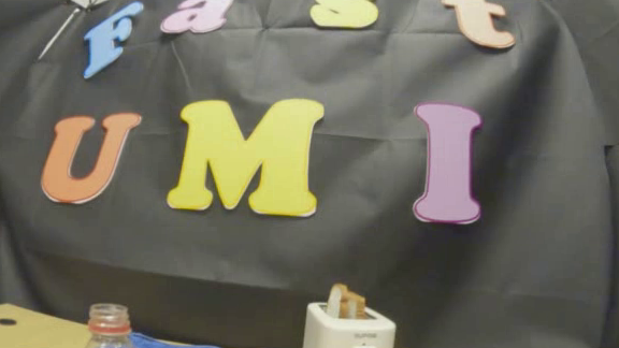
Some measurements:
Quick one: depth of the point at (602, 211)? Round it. Around 25 inches.
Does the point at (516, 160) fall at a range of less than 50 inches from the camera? Yes.
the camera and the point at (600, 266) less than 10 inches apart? No.
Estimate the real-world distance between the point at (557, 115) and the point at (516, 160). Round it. Around 8 inches.
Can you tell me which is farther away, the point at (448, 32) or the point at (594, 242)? The point at (448, 32).
